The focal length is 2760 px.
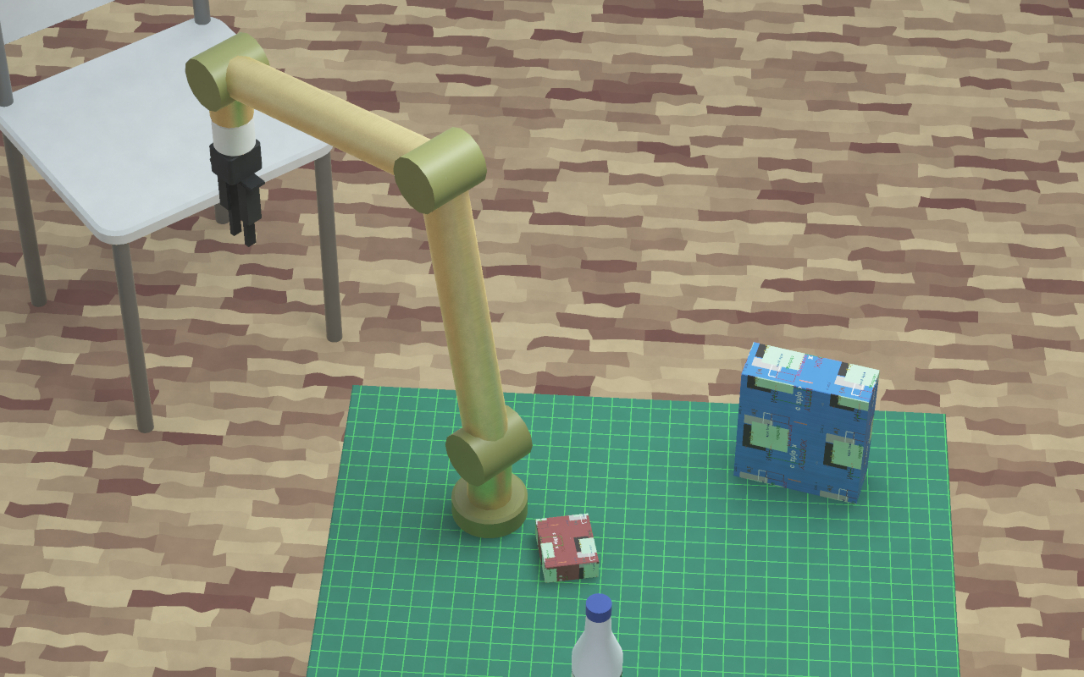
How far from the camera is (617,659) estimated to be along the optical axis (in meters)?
3.223

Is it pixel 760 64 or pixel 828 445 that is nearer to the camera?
pixel 828 445

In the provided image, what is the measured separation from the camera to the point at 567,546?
3.502 meters

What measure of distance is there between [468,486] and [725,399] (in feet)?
4.207

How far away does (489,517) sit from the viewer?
3.530 meters

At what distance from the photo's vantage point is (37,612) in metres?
4.401

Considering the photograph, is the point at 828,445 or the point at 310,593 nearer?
the point at 828,445

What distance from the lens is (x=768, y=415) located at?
3533 millimetres

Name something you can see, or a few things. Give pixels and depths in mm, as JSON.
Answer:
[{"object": "box", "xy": [566, 547], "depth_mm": 3500}]

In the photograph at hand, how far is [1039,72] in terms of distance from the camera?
17.682 ft

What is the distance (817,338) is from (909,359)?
0.538 ft

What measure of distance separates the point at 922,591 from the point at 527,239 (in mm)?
1702

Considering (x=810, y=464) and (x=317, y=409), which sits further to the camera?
(x=317, y=409)

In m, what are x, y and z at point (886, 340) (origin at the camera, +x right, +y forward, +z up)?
(0.605, 4.852, -0.004)

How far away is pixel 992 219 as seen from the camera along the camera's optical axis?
5.081m

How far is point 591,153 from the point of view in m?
5.210

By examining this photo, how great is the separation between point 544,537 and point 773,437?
1.062 feet

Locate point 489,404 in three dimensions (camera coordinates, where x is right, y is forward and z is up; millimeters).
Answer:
(-66, 3425, -82)
